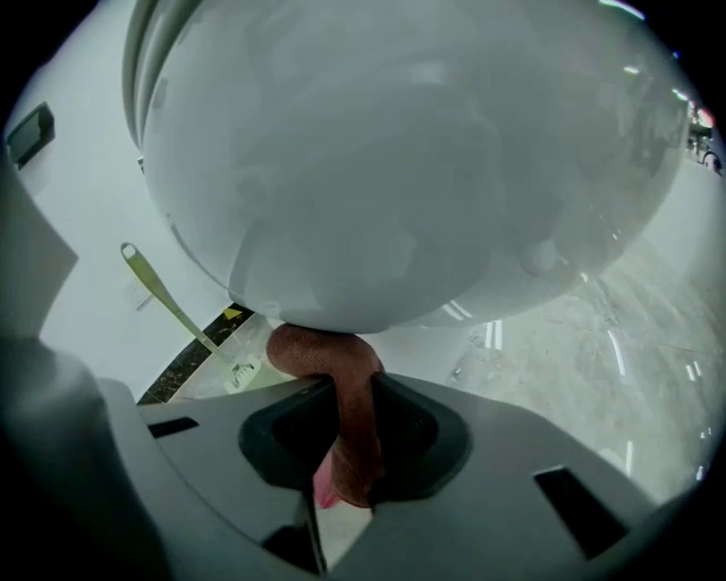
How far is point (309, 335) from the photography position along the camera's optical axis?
0.339ft

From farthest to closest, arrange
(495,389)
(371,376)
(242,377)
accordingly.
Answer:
(242,377) > (495,389) > (371,376)

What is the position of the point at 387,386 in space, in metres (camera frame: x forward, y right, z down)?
(0.082, 0.013, 0.051)

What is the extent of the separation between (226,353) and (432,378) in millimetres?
662

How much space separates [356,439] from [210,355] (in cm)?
73.6

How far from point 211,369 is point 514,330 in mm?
911

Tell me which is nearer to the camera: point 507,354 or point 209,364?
point 507,354

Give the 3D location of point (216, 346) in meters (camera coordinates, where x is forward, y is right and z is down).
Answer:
(0.255, -0.275, 0.108)

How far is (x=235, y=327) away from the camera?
0.588 metres

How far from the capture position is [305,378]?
91 mm

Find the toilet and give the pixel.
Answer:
[397,159]

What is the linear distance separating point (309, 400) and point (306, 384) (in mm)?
16

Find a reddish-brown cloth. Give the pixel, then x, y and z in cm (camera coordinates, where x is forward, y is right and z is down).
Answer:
(340, 386), at (9.1, -1.2, 5.6)

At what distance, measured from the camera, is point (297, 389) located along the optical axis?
7.5cm

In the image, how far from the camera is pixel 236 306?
1.920 feet

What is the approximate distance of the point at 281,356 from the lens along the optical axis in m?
0.102

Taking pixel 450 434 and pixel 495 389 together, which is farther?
pixel 495 389

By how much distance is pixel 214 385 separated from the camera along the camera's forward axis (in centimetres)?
39.6

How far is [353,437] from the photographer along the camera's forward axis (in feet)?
0.281
